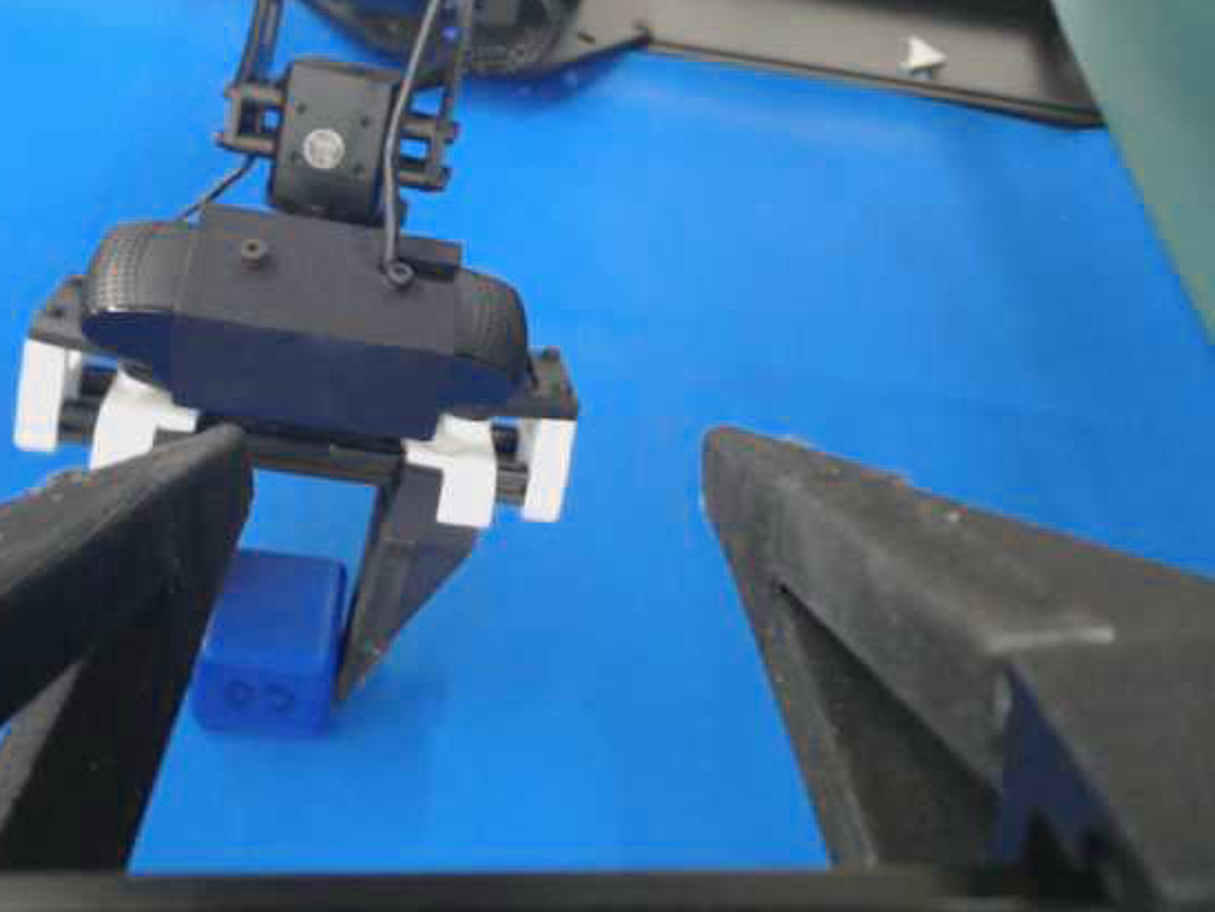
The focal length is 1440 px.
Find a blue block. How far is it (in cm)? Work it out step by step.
Location: (264, 680)
Opposite edges: (257, 734), (281, 554)
Size in pixels = sqrt((281 - 257)^2 + (734 - 554)^2) = 182 px
Physical size: about 5.3 cm
Distance = focal length * physical size / size in pixels = 1440 * 5.3 / 182 = 41.9 cm
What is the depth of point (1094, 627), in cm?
9.3
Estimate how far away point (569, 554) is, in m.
0.502
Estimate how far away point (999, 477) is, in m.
0.575
